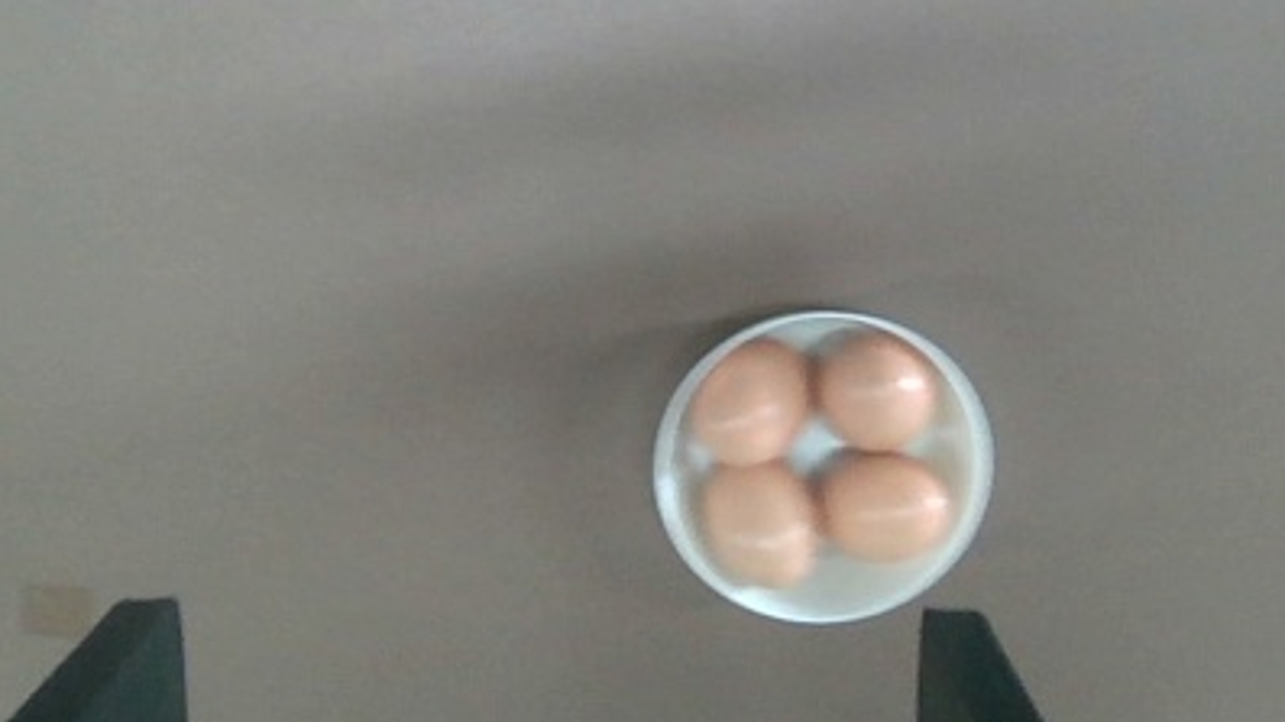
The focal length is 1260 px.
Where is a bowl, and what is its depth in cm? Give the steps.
Pixel: (843, 587)
Opposite edges: (655, 467), (992, 467)
Size in the image = 992 − 655 = 337 px
True size ≈ 12.4 cm
Depth = focal length × true size / size in the image = 1260 × 12.4 / 337 = 46.4 cm
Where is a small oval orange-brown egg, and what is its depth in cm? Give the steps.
Pixel: (885, 500)
Opposite edges: (823, 508), (949, 508)
Size in the image = 949 − 823 = 126 px
True size ≈ 4.6 cm
Depth = focal length × true size / size in the image = 1260 × 4.6 / 126 = 46.0 cm
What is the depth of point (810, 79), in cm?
47.8
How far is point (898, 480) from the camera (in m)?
0.459
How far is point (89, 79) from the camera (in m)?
0.481
